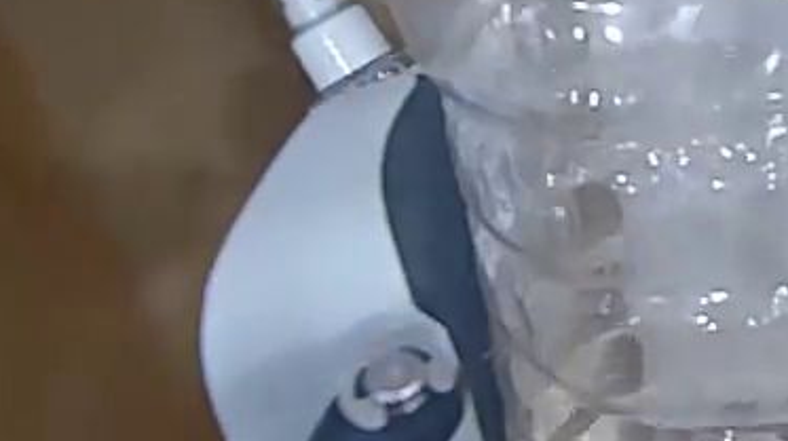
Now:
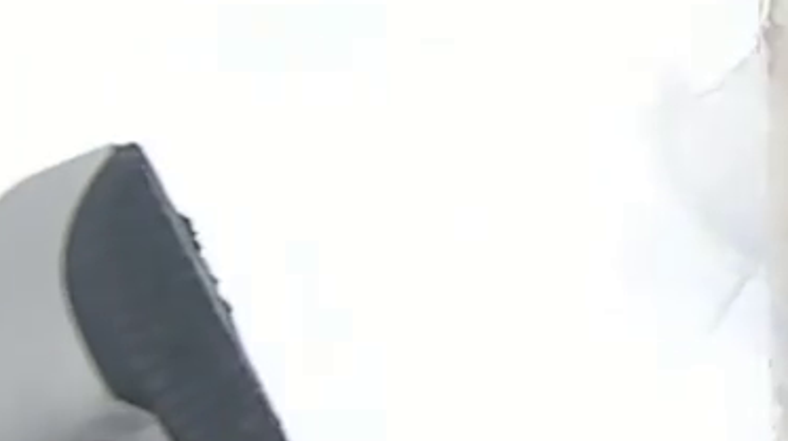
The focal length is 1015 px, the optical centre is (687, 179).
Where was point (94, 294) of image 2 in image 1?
moved
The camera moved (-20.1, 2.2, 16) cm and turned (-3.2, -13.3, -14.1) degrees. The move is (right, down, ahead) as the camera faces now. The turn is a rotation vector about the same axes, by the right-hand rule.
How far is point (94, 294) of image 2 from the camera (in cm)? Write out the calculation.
Match in image 1: it moved, so can't triangulate
Estimated depth ≈ 9.0 cm
